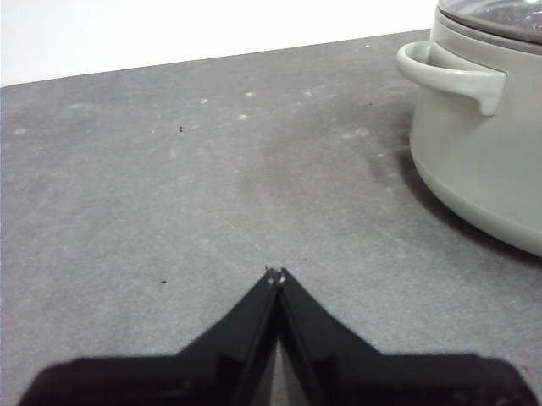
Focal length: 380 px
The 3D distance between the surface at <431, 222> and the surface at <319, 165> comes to 12 cm.
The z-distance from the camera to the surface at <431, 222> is 30 cm.
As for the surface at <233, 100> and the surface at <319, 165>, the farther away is the surface at <233, 100>.
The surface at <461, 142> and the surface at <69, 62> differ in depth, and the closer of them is the surface at <461, 142>.
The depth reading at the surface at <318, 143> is 41 cm.
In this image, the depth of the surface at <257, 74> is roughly 60 cm.
